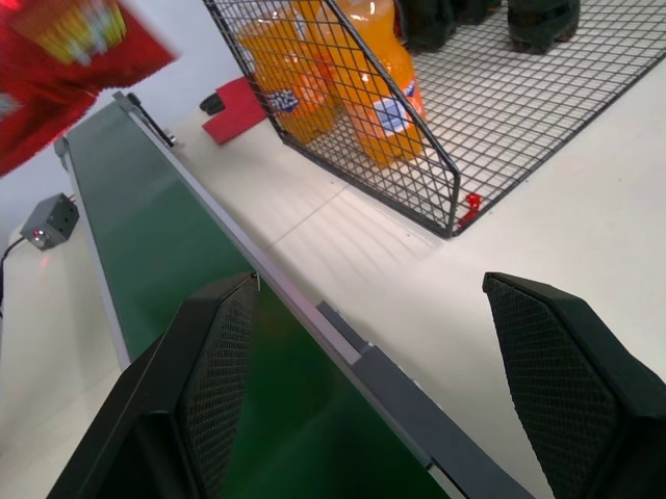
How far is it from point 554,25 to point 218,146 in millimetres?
380

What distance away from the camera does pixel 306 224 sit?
35.4 cm

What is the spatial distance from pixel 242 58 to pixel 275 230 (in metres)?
0.162

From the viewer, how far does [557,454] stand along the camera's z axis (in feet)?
0.238

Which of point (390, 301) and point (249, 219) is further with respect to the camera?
point (249, 219)

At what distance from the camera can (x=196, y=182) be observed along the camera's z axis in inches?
11.75

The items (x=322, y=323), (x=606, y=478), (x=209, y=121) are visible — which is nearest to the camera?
(x=606, y=478)

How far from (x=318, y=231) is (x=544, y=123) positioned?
19.4 centimetres

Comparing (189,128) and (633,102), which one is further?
(189,128)

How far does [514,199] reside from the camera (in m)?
0.281

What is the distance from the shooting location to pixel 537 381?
0.261ft

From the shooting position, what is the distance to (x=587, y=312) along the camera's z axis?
7.5 cm

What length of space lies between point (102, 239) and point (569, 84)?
0.377 m

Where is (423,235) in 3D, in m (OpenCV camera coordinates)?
(0.064, -0.011, 0.294)

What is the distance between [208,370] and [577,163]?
0.962 ft

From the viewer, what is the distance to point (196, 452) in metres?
0.063

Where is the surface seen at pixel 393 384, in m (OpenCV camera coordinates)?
(0.020, 0.044, 0.136)

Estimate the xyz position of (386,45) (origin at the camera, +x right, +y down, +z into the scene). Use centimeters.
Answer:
(3.7, -14.5, 28.6)

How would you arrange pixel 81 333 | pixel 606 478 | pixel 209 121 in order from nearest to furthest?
pixel 606 478 < pixel 81 333 < pixel 209 121

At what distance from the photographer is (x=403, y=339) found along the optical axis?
24.7 centimetres

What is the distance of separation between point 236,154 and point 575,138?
1.136ft

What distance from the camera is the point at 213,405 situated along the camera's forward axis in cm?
7.0

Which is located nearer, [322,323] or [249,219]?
[322,323]
